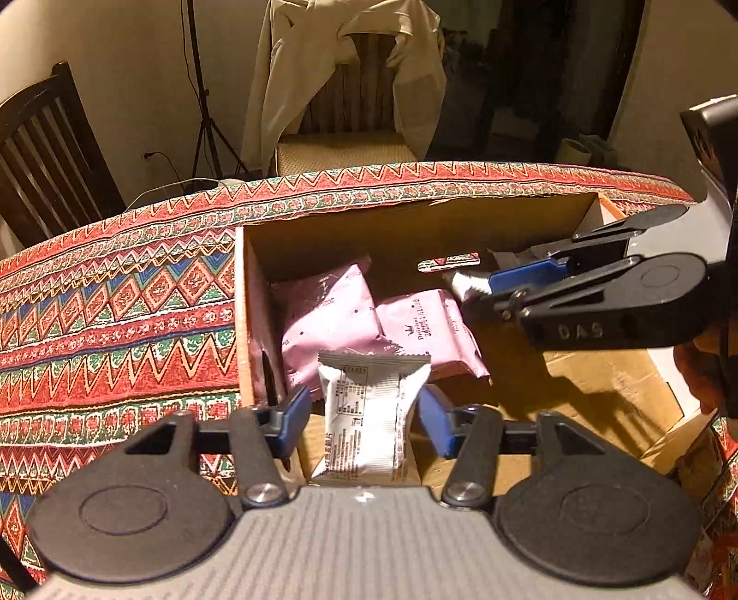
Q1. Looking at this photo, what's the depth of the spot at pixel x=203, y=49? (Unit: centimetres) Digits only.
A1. 96.8

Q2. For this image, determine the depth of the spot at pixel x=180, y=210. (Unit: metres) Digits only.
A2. 0.331

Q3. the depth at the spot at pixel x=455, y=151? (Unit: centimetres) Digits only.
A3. 190.0

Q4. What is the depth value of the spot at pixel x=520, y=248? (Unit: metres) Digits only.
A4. 0.295

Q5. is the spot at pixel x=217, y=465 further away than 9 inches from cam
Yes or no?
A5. No

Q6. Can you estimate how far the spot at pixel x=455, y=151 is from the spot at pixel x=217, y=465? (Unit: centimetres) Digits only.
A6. 210.9

